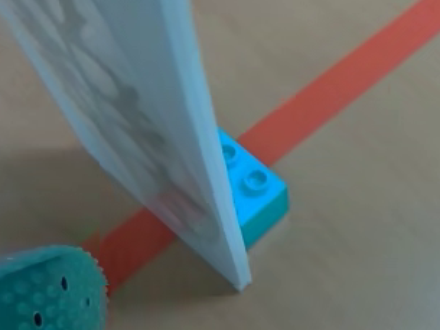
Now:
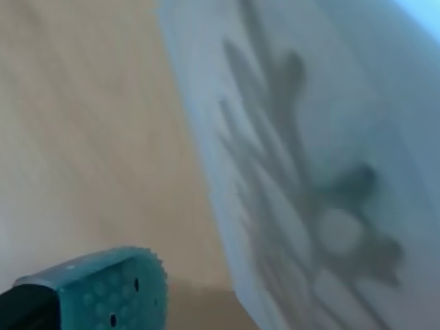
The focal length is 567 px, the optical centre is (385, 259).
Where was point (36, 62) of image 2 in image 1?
out of view
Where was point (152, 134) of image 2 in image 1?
out of view
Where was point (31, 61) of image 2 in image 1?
out of view
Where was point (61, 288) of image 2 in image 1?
on the gripper
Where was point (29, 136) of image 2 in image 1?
out of view
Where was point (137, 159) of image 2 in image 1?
out of view
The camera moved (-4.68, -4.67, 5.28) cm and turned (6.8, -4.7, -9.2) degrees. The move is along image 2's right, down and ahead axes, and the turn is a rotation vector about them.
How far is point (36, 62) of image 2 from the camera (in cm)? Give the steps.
In image 1: out of view, so can't triangulate
Depth ≈ 23.8 cm
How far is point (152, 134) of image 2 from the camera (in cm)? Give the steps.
In image 1: out of view, so can't triangulate
Depth ≈ 22.5 cm
